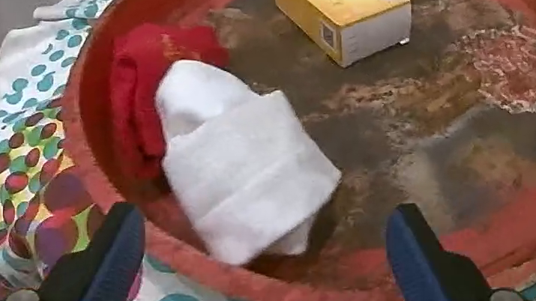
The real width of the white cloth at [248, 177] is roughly 5 cm.
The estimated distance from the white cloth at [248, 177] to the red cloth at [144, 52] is 7 cm.
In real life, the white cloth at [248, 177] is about 8 cm long.
